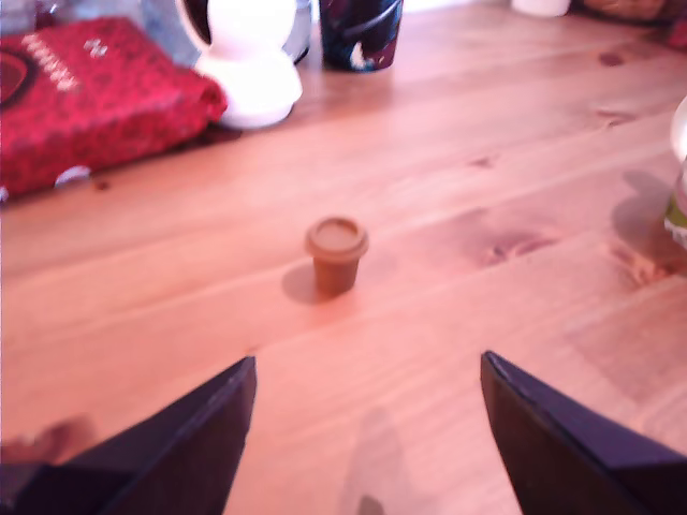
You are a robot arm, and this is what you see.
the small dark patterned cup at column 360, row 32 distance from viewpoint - 16.7 inches
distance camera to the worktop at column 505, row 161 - 13.6 inches
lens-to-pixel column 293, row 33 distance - 16.7 inches
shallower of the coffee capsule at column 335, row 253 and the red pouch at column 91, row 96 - The coffee capsule
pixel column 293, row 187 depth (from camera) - 12.3 inches
